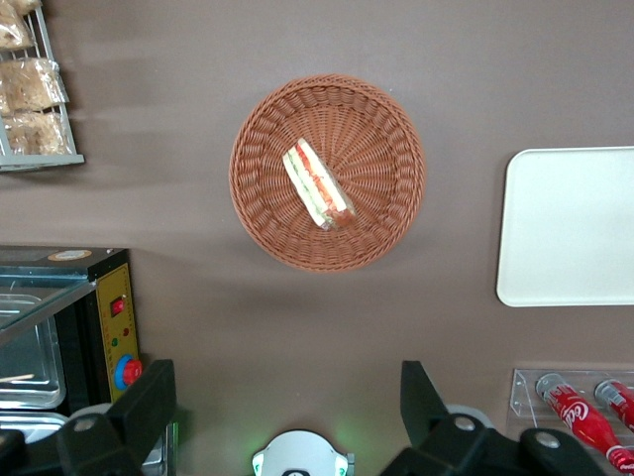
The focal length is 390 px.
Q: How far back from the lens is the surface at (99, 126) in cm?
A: 62
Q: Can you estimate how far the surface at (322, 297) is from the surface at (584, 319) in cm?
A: 46
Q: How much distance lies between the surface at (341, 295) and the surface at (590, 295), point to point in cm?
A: 43
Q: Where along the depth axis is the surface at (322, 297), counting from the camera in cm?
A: 68
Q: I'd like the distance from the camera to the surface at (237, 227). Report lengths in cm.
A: 66
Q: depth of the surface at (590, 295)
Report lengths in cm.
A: 66
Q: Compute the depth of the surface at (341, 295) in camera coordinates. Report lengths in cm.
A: 68
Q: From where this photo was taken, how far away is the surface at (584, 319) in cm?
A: 67
